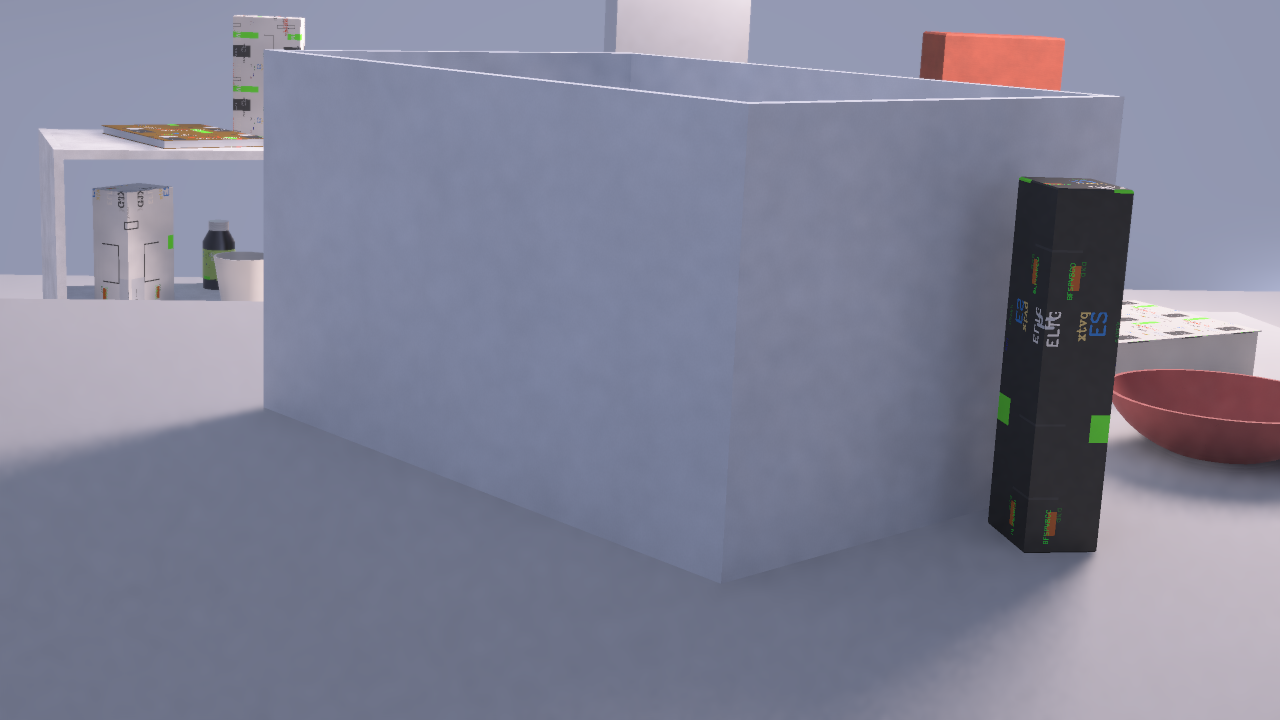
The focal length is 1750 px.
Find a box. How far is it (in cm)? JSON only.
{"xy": [1059, 362], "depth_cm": 85.4}
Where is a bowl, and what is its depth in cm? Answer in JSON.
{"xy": [1206, 402], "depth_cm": 114.7}
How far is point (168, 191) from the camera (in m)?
2.434
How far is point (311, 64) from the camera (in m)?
1.010
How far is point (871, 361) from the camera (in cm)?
85.4
